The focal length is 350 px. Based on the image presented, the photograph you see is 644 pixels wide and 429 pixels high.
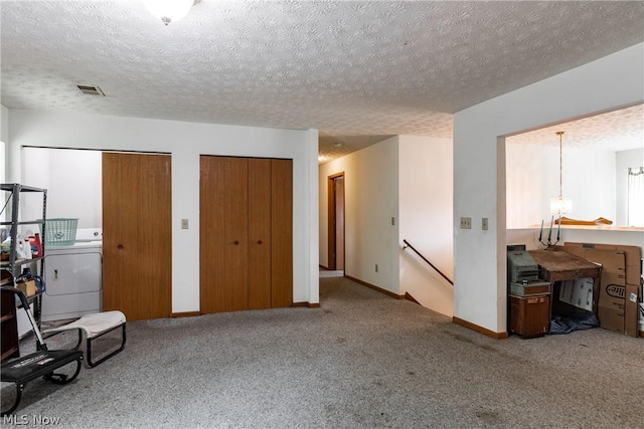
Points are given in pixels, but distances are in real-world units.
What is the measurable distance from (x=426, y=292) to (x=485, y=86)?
3207mm

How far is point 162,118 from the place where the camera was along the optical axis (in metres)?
4.09

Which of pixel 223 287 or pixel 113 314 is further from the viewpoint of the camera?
pixel 223 287

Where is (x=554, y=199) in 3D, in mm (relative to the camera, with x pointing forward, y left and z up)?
(4836, -3181, 206)

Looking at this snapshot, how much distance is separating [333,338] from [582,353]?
2243mm

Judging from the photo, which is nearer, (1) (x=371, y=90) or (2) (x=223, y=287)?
(1) (x=371, y=90)

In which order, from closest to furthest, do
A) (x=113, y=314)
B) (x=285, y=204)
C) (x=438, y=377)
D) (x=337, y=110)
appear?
(x=438, y=377)
(x=113, y=314)
(x=337, y=110)
(x=285, y=204)

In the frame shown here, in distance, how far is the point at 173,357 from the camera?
120 inches

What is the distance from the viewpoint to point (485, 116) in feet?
11.8

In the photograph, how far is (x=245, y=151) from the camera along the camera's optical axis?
452 centimetres

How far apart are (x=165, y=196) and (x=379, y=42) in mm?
3088

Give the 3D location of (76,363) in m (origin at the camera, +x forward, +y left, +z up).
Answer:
(2.83, 1.96, -1.19)

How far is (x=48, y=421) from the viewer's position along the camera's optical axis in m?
2.11

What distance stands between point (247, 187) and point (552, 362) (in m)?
3.65

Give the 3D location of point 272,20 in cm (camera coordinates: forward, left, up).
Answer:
(201, 28, 110)

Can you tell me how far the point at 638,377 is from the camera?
8.86 feet

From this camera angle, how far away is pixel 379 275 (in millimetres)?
5660

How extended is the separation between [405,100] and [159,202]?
300 centimetres

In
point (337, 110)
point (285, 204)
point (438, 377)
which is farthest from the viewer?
point (285, 204)

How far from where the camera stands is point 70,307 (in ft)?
13.4

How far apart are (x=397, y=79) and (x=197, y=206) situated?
9.04 ft

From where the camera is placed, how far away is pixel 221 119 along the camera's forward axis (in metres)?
4.14

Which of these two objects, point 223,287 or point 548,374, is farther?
point 223,287
